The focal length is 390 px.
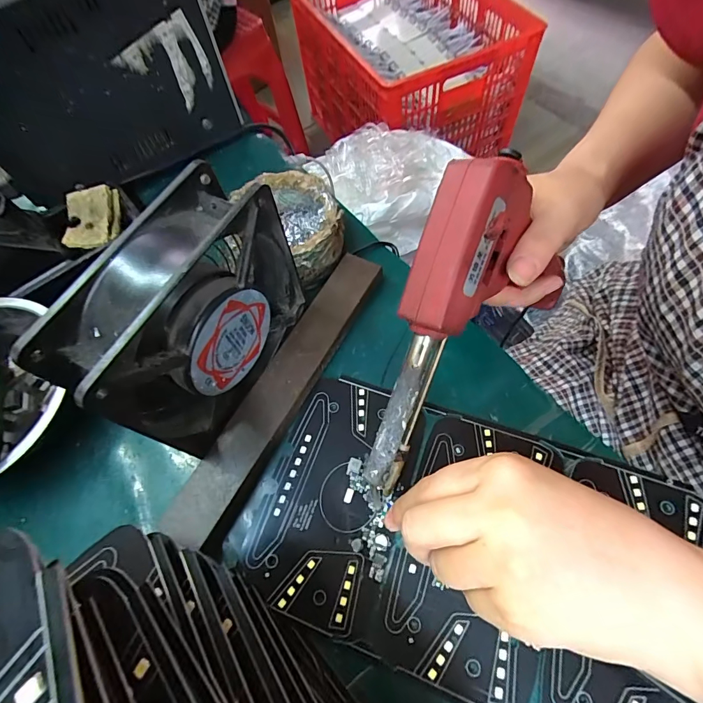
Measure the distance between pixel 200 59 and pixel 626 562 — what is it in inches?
16.12

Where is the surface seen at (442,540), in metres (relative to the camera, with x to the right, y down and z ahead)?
(0.038, 0.079, 0.164)

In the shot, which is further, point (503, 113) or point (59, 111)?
point (503, 113)

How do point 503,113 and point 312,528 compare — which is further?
point 503,113

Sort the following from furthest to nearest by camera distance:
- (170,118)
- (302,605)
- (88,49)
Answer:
(170,118)
(88,49)
(302,605)

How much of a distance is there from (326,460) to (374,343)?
85mm

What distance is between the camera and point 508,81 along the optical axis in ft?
3.643

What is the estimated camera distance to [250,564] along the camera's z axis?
21.4 centimetres

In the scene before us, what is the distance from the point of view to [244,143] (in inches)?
14.51

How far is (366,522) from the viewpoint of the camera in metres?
0.220

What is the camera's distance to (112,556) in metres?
0.137

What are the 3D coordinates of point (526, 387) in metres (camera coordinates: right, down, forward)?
(0.110, 0.023, 0.247)

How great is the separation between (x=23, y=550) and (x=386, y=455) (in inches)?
5.86

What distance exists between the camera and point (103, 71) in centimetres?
27.6

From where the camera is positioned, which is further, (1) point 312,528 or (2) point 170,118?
(2) point 170,118

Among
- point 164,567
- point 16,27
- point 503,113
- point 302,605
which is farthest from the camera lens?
point 503,113

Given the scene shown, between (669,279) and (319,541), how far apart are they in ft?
0.787

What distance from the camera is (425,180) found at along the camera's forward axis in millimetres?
720

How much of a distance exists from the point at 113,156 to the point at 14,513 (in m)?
0.271

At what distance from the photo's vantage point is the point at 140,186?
346 mm

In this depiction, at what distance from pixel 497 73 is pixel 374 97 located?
340 millimetres

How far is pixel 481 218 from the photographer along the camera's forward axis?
174 mm

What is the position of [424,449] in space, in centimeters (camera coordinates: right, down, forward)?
(4.4, 5.9, 23.5)
